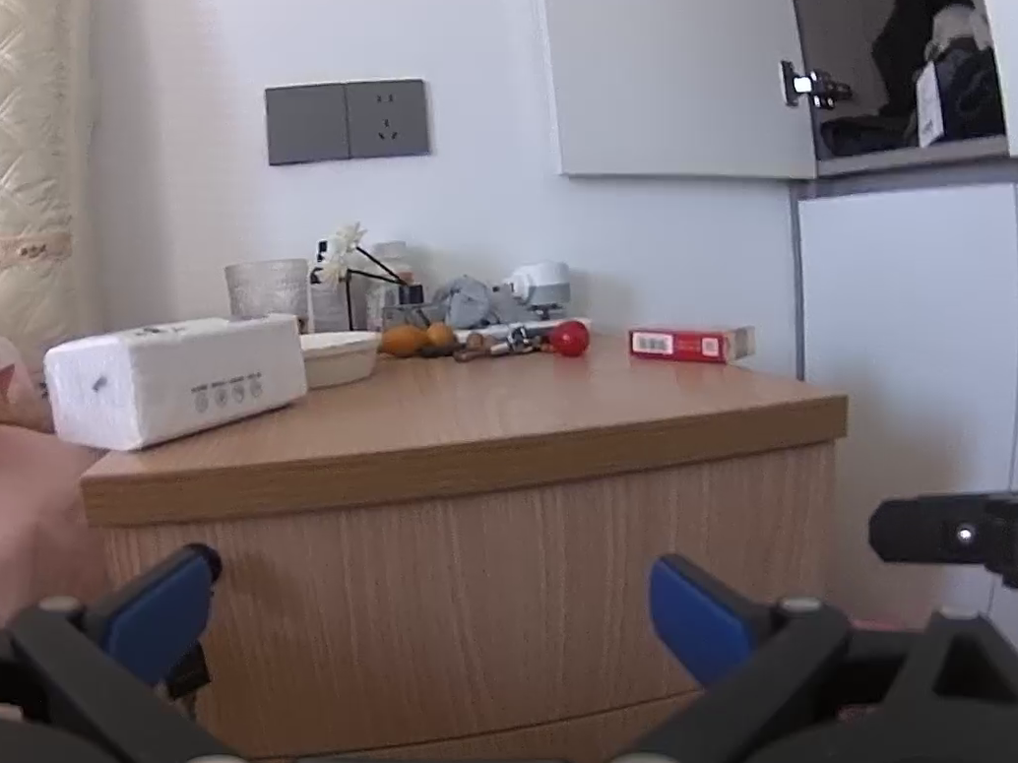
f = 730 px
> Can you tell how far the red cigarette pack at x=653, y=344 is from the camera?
530 millimetres
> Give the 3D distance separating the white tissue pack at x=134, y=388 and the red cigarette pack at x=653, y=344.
367 millimetres
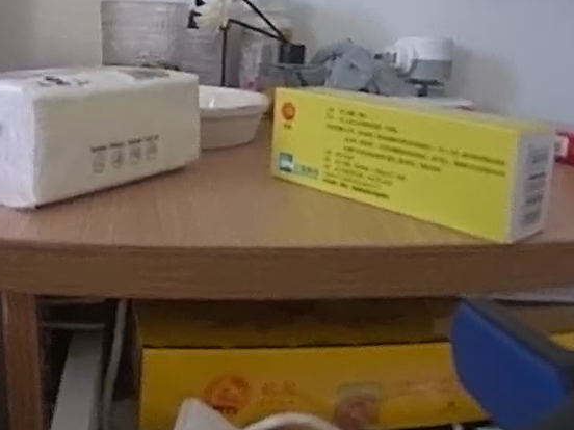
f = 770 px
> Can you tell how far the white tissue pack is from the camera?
351 millimetres
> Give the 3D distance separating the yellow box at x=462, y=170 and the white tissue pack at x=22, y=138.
205 millimetres
